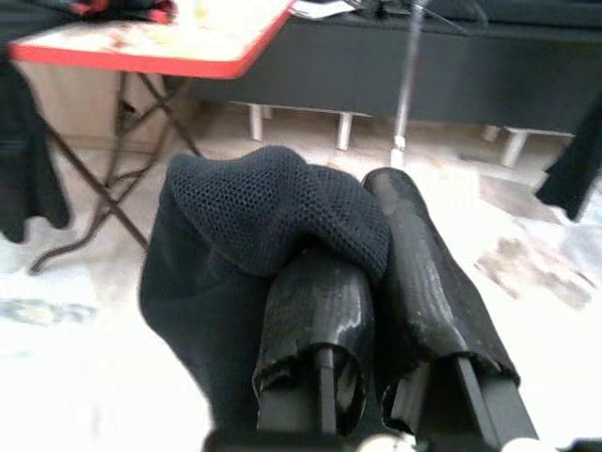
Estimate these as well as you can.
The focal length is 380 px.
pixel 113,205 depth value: 84.6 centimetres.
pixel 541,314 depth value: 103.3 centimetres.
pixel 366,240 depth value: 6.3 centimetres.
